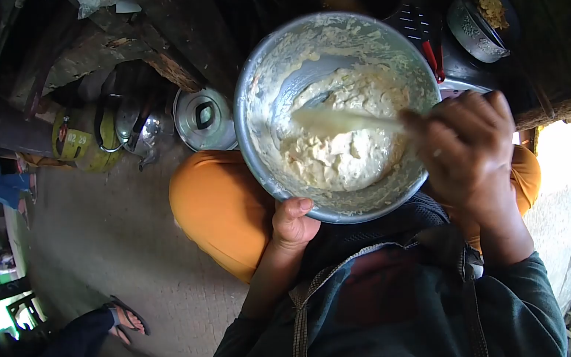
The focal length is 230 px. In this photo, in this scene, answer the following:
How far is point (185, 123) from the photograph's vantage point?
0.609 meters

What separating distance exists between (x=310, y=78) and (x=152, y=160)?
0.549 meters

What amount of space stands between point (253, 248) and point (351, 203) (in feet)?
0.449

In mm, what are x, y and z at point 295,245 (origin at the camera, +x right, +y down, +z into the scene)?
(11, 81, 268)

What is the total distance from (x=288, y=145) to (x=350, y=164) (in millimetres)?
81

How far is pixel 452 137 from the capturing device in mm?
112

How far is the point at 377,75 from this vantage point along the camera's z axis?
0.908 feet

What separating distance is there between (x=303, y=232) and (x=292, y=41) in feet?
0.746

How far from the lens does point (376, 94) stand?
27.2 cm

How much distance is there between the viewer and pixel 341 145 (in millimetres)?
270

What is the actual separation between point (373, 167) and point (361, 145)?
3.1cm

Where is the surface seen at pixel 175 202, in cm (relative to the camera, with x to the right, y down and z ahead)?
(-13.6, 3.1, 25.7)

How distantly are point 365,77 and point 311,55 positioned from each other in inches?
3.21

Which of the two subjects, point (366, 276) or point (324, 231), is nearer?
point (366, 276)

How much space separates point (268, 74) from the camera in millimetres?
249

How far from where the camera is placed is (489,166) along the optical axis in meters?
0.095

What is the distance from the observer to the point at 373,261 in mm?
260

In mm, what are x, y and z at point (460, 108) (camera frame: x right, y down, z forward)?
(113, -44, 111)

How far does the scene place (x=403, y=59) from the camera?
233 millimetres
